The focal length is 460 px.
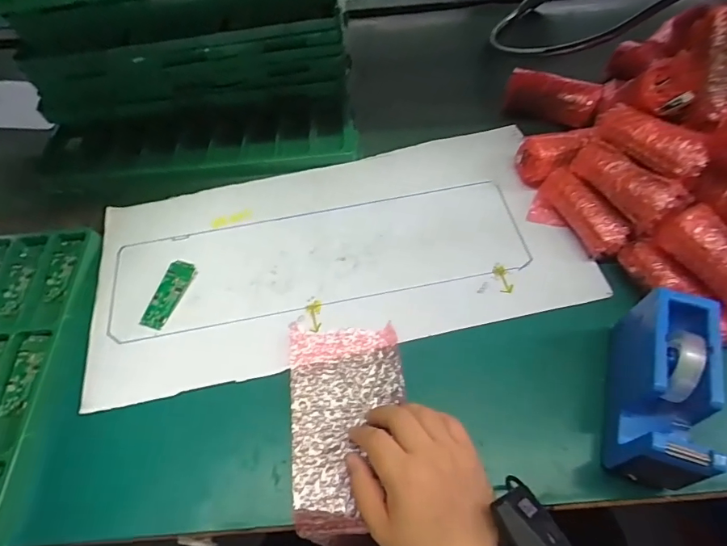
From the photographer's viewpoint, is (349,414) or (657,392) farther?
(349,414)

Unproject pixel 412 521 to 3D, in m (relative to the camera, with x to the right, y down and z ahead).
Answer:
(0.033, 0.167, 0.306)

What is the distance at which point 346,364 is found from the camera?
40.9 centimetres

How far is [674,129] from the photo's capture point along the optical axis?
1.355ft

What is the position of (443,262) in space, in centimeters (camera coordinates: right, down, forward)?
(8.2, -1.0, 47.0)

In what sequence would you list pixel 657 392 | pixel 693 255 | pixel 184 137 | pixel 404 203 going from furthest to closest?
1. pixel 184 137
2. pixel 404 203
3. pixel 693 255
4. pixel 657 392

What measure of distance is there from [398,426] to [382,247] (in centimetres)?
20.2

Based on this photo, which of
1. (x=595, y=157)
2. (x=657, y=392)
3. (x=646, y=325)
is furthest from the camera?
(x=595, y=157)

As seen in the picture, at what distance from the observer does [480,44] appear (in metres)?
0.681

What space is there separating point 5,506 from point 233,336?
212 millimetres

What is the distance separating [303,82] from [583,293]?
412 mm

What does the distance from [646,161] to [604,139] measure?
5.0 cm

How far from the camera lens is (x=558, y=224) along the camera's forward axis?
0.484m

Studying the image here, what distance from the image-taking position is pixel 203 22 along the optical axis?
21.14 inches

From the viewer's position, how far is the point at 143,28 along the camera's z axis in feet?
1.787

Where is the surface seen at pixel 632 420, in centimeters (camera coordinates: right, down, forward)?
(20.2, 11.1, 34.3)

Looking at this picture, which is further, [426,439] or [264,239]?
[264,239]

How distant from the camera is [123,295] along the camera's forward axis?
1.520 feet

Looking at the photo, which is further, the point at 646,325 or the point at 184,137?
the point at 184,137

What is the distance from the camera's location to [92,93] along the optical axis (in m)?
0.552

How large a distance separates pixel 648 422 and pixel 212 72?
56.9cm

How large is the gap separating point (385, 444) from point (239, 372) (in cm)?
15.6

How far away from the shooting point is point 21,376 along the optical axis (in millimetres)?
421
